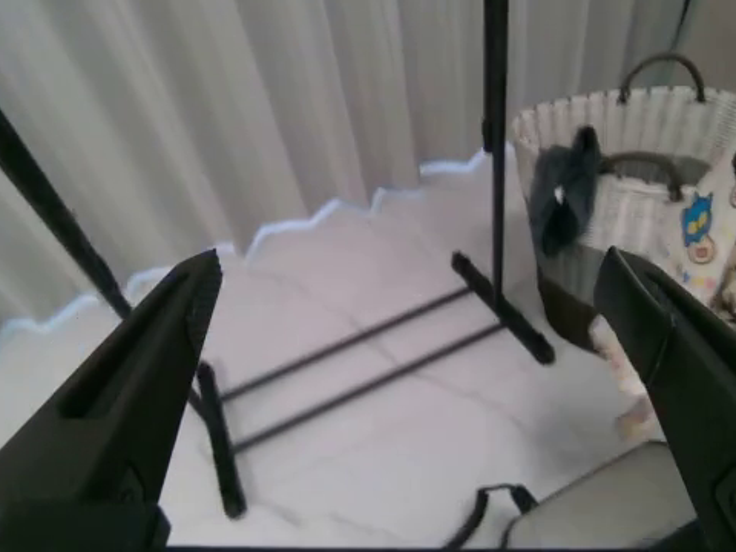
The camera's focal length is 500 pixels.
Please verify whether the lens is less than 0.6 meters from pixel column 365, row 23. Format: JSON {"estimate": false}
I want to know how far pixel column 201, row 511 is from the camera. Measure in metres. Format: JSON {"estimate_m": 0.96}
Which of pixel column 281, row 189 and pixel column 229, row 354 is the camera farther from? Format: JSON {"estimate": "pixel column 281, row 189"}
